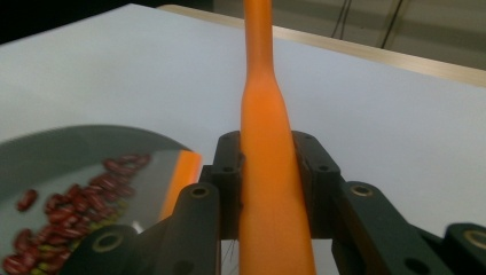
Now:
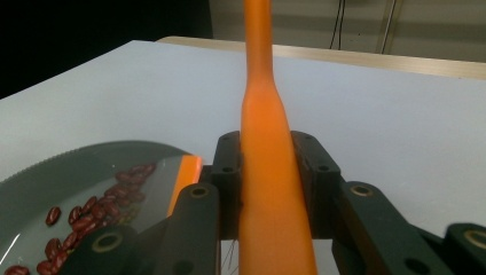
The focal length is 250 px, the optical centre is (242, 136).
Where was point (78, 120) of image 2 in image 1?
[68, 86]
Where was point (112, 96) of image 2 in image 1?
[107, 63]
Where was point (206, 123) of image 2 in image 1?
[210, 103]
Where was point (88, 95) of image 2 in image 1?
[80, 59]
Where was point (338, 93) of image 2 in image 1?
[349, 87]
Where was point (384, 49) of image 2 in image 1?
[385, 45]
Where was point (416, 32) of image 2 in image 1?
[418, 32]
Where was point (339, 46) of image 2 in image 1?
[342, 36]
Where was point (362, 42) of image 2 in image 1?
[364, 36]
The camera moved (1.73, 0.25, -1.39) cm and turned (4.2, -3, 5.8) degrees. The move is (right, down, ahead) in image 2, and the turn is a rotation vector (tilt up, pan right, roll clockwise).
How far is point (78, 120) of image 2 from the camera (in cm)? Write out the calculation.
In image 1: (68, 86)
Lens distortion: small
Corrected for the turn = (68, 86) rotated by (-4.2, 3, -5.8) degrees = (85, 122)
Shift in x = 85 - 78 = 7 px, too small to triangulate
Estimated depth ~ 31.6 cm
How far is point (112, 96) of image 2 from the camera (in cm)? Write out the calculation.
In image 1: (107, 63)
Lens distortion: small
Corrected for the turn = (107, 63) rotated by (-4.2, 3, -5.8) degrees = (120, 97)
Shift in x = 120 - 112 = 8 px, too small to triangulate
Estimated depth ~ 35.8 cm
